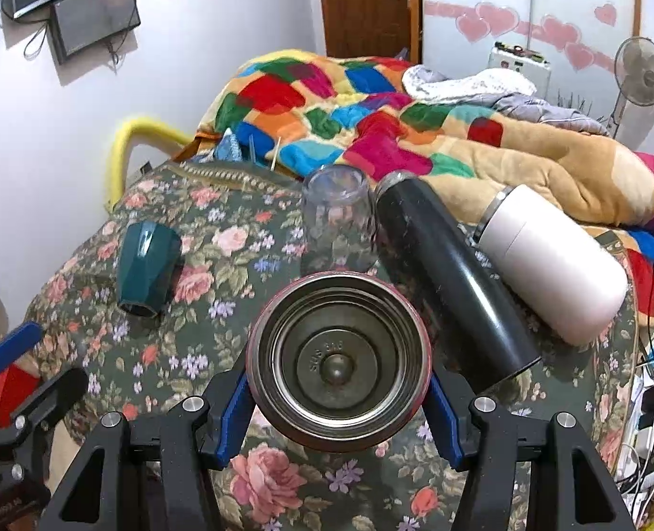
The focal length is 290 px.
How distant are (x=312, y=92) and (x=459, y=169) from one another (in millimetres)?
449

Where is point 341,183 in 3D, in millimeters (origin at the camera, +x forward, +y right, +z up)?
(229, 12, 65)

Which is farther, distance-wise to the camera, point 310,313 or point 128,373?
point 128,373

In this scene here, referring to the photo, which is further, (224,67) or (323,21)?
(323,21)

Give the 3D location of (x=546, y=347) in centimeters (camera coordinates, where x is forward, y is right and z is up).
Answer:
(19.7, 19.1, -7.0)

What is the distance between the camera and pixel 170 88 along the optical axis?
1135 millimetres

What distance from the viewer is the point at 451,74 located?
154.5 centimetres

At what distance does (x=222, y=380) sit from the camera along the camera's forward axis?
0.284 feet

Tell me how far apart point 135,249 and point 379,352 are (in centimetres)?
26.9

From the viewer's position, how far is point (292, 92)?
26.03 inches

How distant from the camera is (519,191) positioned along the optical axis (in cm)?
19.7

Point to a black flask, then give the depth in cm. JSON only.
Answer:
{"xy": [453, 278], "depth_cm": 19.2}

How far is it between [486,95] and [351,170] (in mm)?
643

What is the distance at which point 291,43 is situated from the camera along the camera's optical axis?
190.6 centimetres

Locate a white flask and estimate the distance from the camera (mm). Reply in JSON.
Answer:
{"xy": [550, 263], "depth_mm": 173}

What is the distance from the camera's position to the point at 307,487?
0.165m

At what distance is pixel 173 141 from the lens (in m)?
1.255

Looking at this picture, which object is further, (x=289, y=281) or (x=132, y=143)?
(x=132, y=143)

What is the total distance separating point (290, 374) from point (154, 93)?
5.058 feet
